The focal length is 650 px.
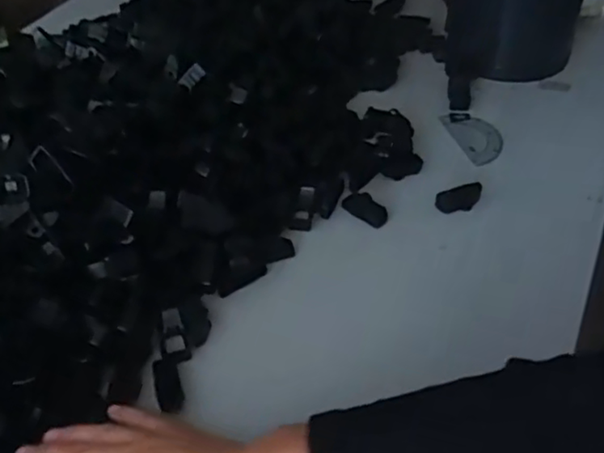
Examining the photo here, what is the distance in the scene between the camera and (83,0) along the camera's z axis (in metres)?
0.965

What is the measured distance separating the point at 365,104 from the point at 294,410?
37.5 cm

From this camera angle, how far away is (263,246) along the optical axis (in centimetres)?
57.2

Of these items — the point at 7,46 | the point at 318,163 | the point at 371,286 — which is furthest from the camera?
the point at 7,46

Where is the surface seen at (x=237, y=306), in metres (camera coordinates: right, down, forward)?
(-0.055, 0.067, 0.545)

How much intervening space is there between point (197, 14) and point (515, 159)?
15.21 inches

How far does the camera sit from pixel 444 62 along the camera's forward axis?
79.9 cm

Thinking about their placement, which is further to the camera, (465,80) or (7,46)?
(7,46)

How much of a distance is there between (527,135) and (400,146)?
14.2cm

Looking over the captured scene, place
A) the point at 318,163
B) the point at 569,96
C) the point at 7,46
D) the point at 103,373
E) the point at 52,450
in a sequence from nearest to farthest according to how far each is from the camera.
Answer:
the point at 52,450 → the point at 103,373 → the point at 318,163 → the point at 569,96 → the point at 7,46

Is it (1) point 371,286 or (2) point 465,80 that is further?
(2) point 465,80

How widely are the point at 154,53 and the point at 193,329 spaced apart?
0.314 meters

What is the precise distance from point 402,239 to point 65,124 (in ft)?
1.064

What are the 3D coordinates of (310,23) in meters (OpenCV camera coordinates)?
(0.011, -0.248, 0.788)

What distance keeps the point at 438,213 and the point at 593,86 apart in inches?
12.31

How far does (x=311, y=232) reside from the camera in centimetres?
59.9

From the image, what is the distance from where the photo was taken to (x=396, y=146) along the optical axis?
668 millimetres

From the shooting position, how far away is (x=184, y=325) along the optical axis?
52.2 cm

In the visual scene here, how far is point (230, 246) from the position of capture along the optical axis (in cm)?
55.4

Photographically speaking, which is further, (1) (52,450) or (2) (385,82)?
(2) (385,82)

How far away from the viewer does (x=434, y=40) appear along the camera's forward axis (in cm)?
83.0

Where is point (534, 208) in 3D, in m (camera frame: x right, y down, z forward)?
(0.224, -0.018, 0.622)

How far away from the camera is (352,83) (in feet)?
2.472
